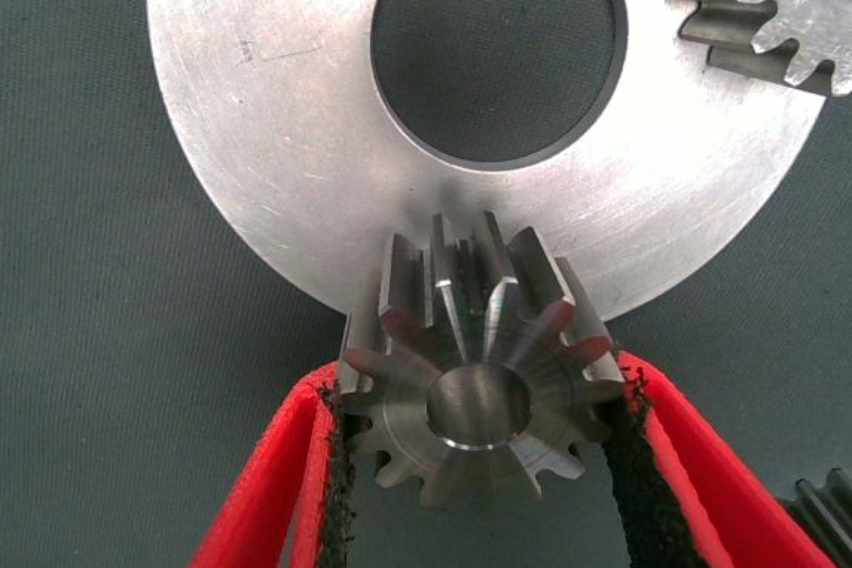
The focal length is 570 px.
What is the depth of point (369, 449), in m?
0.085
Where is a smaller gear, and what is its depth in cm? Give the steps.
Position in the image: (476, 365)
Edges: (339, 368), (611, 345)
Apparent size = √((611 - 339)² + (368 - 345)²) = 273 px
Physical size ≈ 3.9 cm
Distance from the camera = focal length × physical size / apparent size = 570 × 3.9 / 273 = 8.1 cm
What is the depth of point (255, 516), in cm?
6.5
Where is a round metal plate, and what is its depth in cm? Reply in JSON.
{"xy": [298, 149], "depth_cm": 11.8}
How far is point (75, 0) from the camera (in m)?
0.114
